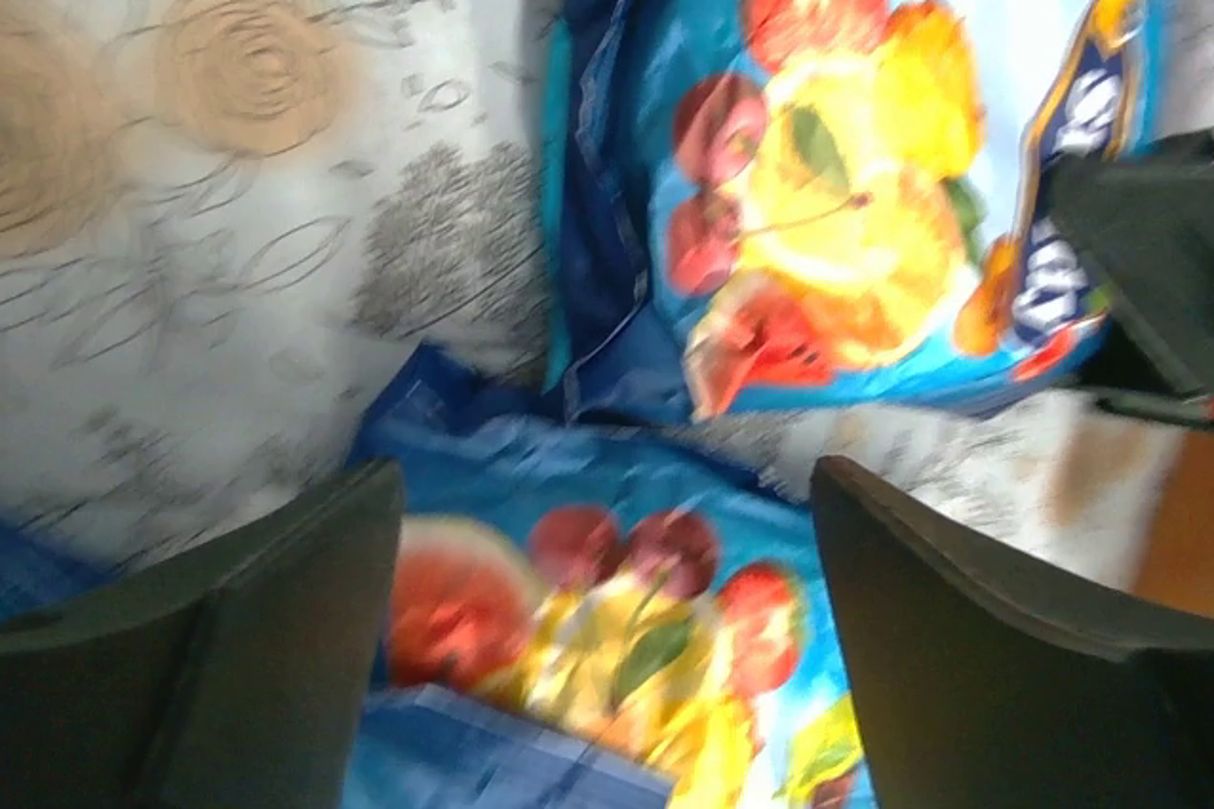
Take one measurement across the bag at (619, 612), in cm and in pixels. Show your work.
True size ~ 6.1 cm
Opposite edges: (573, 731), (683, 449)
Size in the image = sqrt((683 - 573)**2 + (731 - 449)**2) = 303 px
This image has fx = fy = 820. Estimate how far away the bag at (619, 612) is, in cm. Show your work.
Distance from the camera = focal length * true size / size in the image = 820 * 6.1 / 303 = 16.5 cm
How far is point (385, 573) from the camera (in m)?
0.135
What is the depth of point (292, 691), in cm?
9.8
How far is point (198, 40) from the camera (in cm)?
12.8
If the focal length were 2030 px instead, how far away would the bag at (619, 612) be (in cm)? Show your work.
Distance from the camera = focal length * true size / size in the image = 2030 * 6.1 / 303 = 40.9 cm
